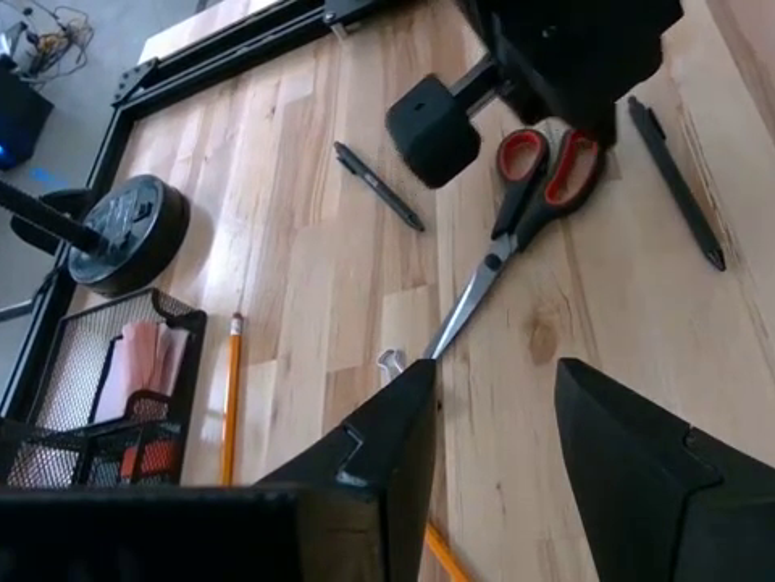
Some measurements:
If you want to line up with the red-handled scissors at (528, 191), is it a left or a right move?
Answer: right
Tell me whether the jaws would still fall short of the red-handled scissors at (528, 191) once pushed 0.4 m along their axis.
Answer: nope
